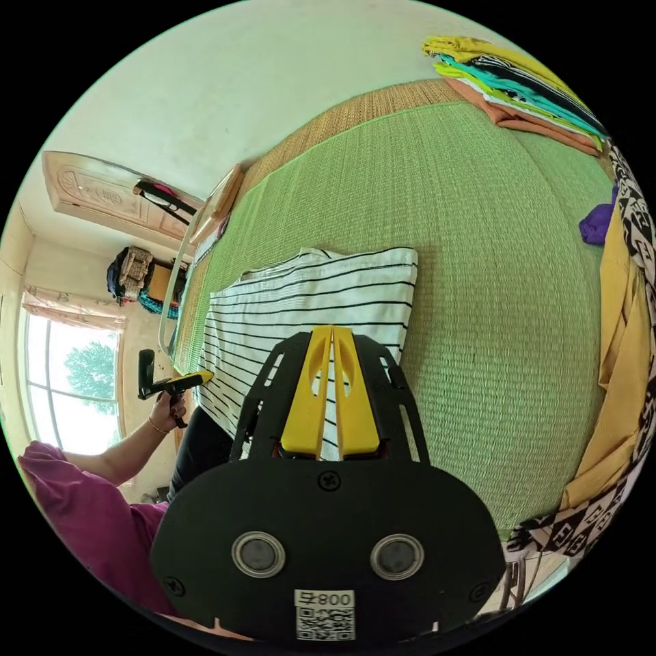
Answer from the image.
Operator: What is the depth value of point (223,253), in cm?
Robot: The depth is 61.8 centimetres.
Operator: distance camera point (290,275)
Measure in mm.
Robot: Depth: 323 millimetres.
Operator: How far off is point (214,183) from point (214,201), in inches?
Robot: About 13.3 inches.
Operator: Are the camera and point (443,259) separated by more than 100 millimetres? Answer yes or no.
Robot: yes
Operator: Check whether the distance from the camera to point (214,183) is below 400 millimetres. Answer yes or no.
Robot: no
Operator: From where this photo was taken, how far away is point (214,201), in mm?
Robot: Approximately 680 millimetres.
